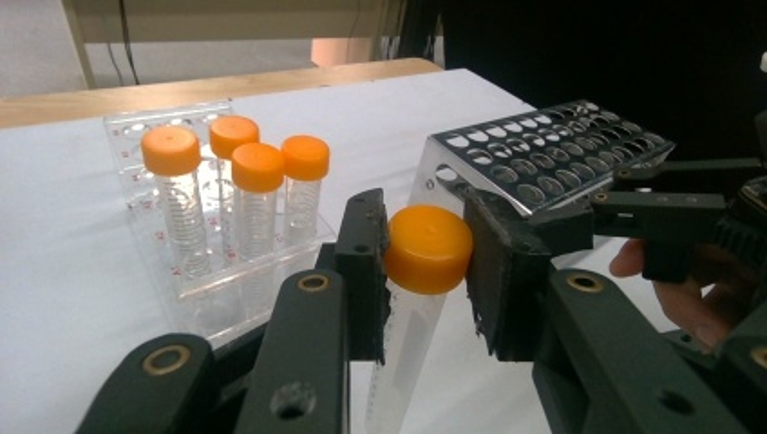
How far should the jaws open to grab the orange-capped tube at x=257, y=158, in meters?

0.016 m

Which is farther away in this picture, the orange cap at x=427, y=255 or the orange-capped tube at x=257, y=158?

the orange-capped tube

